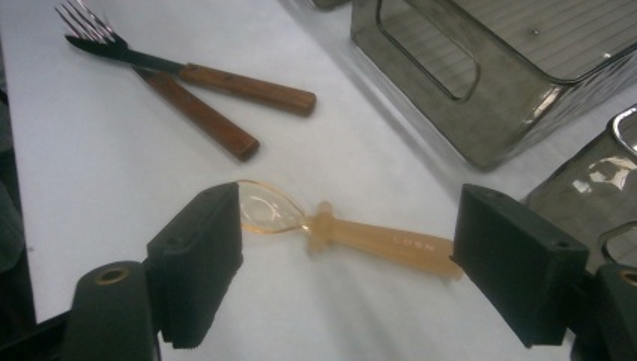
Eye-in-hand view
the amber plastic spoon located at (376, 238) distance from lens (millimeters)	170
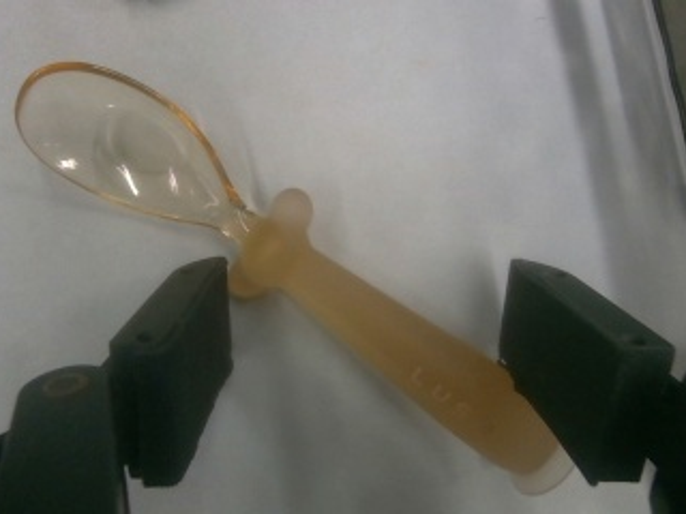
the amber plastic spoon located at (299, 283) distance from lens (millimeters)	99
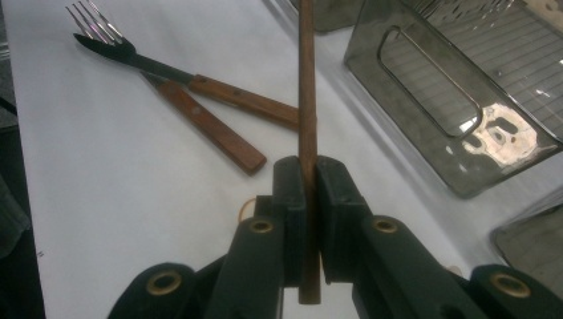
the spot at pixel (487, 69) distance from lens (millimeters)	266
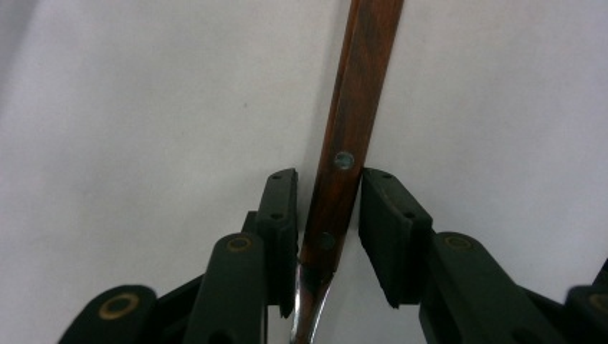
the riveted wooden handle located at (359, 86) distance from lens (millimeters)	86
